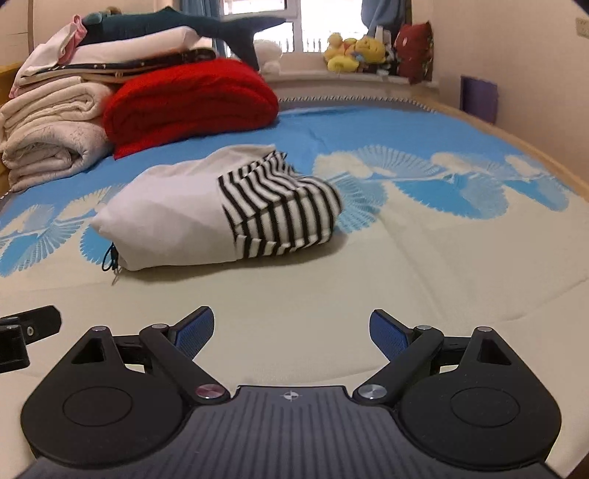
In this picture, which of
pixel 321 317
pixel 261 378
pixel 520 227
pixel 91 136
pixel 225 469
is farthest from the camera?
pixel 91 136

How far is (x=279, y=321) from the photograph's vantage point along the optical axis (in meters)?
0.263

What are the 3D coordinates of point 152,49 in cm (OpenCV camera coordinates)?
(-46.9, -66.3, 65.6)

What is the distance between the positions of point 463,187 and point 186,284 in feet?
1.734

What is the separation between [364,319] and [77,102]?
107.5 cm

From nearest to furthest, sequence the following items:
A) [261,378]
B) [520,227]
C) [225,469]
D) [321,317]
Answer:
[225,469] < [261,378] < [321,317] < [520,227]

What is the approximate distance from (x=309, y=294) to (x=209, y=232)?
0.420 ft

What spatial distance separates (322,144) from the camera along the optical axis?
66.3cm

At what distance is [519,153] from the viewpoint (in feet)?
2.239

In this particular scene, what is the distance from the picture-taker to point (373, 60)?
3.964 ft

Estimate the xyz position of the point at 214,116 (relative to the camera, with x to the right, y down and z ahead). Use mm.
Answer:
(-245, -410, 770)

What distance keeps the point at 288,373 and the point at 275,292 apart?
9.8cm

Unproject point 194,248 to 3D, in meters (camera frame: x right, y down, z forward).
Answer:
(-0.110, 0.000, 0.296)

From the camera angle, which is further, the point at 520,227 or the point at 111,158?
the point at 111,158

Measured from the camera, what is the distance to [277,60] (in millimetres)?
1174

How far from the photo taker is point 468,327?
0.235 meters

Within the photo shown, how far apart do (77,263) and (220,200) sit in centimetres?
27.8

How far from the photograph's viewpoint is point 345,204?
42.8 cm

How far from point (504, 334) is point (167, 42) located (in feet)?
3.587

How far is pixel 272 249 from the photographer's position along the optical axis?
0.316 m

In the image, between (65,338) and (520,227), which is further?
(520,227)

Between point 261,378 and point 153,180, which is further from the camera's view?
point 153,180

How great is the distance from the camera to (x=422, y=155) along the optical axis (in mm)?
607
